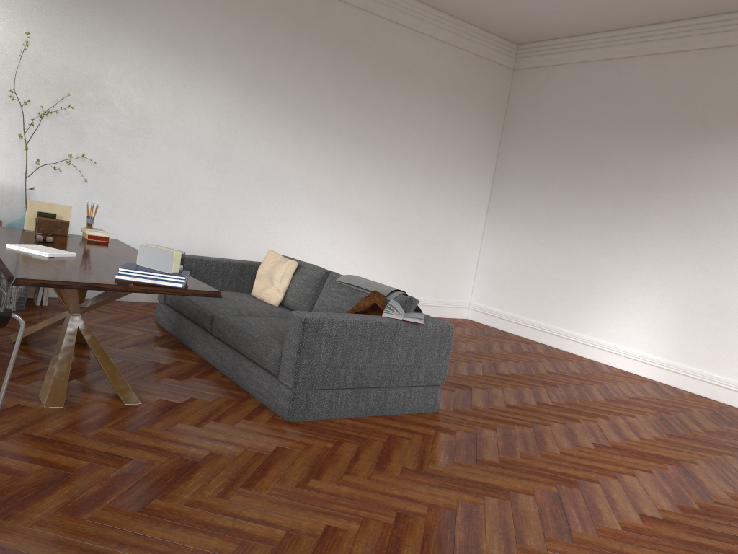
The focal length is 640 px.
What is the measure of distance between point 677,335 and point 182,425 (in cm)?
562

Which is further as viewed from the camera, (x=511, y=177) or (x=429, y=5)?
(x=511, y=177)

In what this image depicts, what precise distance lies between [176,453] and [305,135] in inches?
199

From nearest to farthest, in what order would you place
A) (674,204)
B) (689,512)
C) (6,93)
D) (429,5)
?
(689,512) → (6,93) → (674,204) → (429,5)

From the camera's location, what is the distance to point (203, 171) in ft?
22.5

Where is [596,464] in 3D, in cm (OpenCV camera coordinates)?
(143, 109, 401)

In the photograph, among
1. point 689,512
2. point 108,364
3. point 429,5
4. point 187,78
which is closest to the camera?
point 689,512

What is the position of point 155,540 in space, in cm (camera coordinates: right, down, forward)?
(-79, 92, 235)

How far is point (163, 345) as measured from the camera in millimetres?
5095

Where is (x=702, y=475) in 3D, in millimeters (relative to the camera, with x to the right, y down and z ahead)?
(2162, 1193, 4144)

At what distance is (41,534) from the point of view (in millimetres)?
2268

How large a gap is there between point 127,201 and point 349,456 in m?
4.21

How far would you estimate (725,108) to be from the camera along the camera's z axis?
6.73 metres

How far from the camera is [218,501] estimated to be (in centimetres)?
272

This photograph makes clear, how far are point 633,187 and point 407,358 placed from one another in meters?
4.63

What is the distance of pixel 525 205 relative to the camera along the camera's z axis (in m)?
8.83

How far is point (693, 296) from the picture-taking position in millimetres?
6874

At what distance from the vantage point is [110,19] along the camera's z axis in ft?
19.9

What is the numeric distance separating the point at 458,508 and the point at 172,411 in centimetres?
172

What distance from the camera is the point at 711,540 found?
10.4 feet

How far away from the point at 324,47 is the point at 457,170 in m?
2.58

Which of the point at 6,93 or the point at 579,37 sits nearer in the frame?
the point at 6,93

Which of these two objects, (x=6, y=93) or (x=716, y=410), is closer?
(x=6, y=93)
